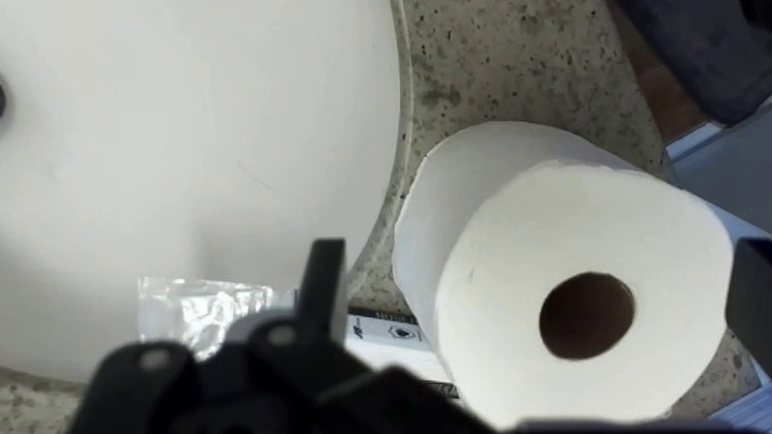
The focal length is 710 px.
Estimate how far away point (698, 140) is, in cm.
137.1
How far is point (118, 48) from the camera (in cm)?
47.8
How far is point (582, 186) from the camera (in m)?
0.288
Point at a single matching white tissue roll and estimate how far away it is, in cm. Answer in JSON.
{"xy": [571, 251], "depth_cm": 29.5}
